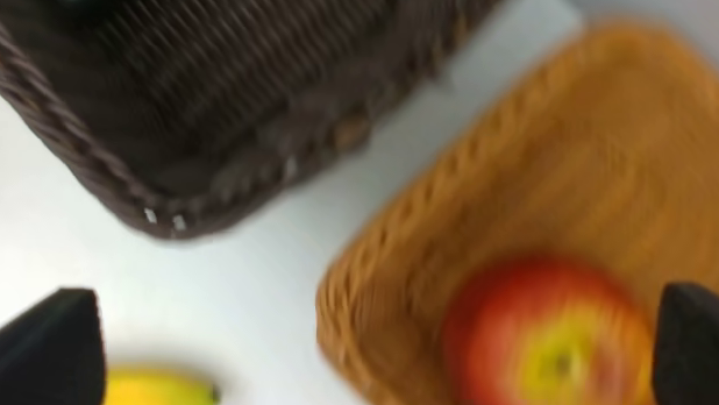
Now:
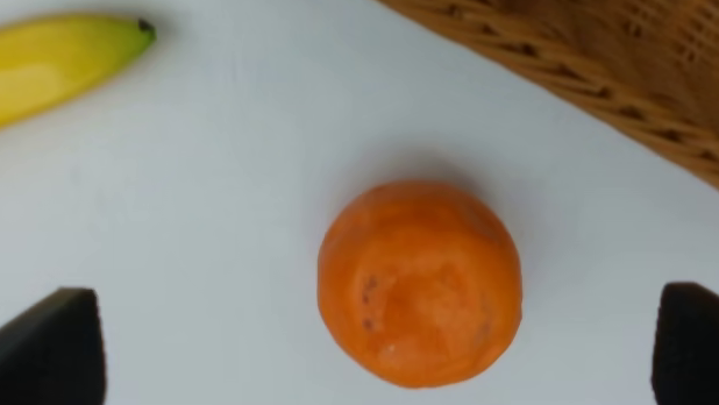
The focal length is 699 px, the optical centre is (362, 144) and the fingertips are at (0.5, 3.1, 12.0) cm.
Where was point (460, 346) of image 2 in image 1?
out of view
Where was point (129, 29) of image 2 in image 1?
[204, 395]
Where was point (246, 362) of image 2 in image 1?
out of view
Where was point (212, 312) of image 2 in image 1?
out of view
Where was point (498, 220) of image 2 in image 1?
out of view
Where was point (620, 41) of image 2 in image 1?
out of view
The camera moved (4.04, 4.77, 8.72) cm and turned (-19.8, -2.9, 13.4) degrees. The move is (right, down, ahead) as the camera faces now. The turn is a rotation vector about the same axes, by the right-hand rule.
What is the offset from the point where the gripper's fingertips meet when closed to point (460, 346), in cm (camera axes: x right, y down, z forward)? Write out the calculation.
Same point in image 1: out of view, so can't triangulate
Depth ≈ 22.5 cm
Right of the camera = (x - centre x) · depth / focal length = (460 - 362) · 22.5 / 699 = 3.2 cm
Down from the camera = (y - centre y) · depth / focal length = (346 - 144) · 22.5 / 699 = 6.5 cm
From the fingertips = (right, down, depth) - fingertips = (3.2, 6.5, 22.5) - (0.5, 3.1, 12.0) = (2.7, 3.4, 10.5) cm
Is that point where the fingertips would close? no
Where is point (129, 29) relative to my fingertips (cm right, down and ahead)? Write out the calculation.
Same point in image 1: (204, 395)
Lens distortion: small
Corrected for the turn = (204, 395) rotated by (19.8, 2.9, -13.4) degrees = (281, 168)
Parallax in x = 281 - 129 = 152 px
Pixels from centre = 281 - 362 = -81 px
Depth = (focal length · move right - pixels from centre · move ahead) / parallax = (699 · 4.04 - (-81) · 8.72) / 152 = (2823.96 - (-706.32)) / 152 = 3530.28 / 152 = 23.2 cm
Right of the camera = (x - centre x) · depth / focal length = (129 - 362) · 23.2 / 699 = -7.7 cm
Down from the camera = (y - centre y) · depth / focal length = (29 - 144) · 23.2 / 699 = -3.8 cm
From the fingertips = (right, down, depth) - fingertips = (-7.7, -3.8, 23.2) - (0.5, 3.1, 12.0) = (-8.2, -6.9, 11.2) cm
Is that point where the fingertips would close? no
